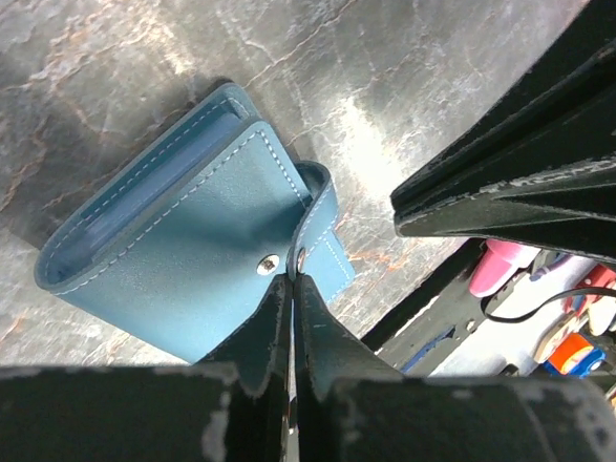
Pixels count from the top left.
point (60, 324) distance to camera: 14.3 centimeters
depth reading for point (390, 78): 17.4 centimeters
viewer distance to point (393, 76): 17.3 centimeters
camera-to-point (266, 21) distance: 12.9 centimeters
